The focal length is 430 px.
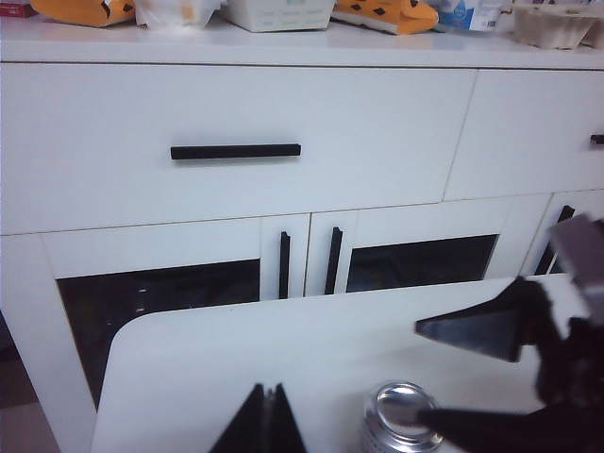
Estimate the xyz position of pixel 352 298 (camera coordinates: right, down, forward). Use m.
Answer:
(0.061, 0.103, 0.618)

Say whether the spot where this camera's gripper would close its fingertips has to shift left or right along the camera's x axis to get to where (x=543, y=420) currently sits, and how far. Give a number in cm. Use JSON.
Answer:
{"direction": "right", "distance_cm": 13.1}

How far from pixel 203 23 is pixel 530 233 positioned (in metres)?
0.600

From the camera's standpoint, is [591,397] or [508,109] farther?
[508,109]

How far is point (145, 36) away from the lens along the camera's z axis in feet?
1.483

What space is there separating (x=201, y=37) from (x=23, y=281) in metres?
0.366

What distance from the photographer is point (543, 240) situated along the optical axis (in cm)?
74.5

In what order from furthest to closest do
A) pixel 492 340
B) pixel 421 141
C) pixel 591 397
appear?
pixel 421 141 > pixel 492 340 > pixel 591 397

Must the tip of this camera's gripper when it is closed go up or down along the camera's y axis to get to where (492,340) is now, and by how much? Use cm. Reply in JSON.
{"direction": "down", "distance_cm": 4.3}

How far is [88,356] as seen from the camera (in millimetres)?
625

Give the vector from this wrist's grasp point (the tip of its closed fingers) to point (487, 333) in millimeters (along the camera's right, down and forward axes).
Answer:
(136, 38, 213)

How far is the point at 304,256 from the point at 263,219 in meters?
0.092

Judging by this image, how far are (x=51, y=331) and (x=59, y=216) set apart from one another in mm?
184

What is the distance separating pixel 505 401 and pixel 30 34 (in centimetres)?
63.4

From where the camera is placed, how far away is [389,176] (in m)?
0.587

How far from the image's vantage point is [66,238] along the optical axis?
0.515 meters

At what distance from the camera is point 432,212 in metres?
0.645

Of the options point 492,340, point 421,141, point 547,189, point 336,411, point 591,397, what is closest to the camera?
point 591,397

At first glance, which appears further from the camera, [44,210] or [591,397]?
[44,210]

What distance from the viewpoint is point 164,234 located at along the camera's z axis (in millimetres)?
548

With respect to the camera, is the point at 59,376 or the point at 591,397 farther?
the point at 59,376

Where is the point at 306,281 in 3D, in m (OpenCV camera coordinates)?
(-0.006, 0.083, 0.655)

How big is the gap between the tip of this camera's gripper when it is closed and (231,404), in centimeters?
40.4

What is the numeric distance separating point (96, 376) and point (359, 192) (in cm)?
47.9

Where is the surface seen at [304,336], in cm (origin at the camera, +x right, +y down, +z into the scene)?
(-0.7, 14.0, 55.1)

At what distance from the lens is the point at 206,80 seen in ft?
1.505

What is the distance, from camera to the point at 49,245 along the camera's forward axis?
0.515 metres
